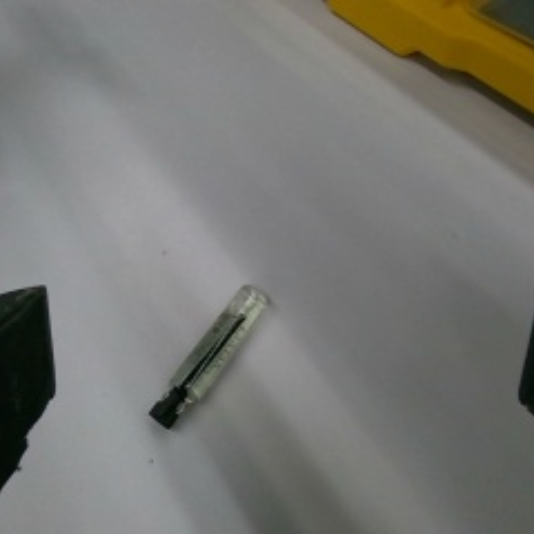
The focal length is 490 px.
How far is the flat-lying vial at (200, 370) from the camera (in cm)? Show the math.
Actual size ≈ 5.4 cm
Edge pixels: (160, 424), (259, 292)
Size in pixels = √((259 − 160)² + (424 − 292)²) = 165 px
Distance from the camera = focal length × actual size / size in pixels = 490 × 5.4 / 165 = 16.0 cm
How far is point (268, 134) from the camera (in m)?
0.21
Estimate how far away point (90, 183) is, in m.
0.21
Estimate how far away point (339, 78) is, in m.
0.22
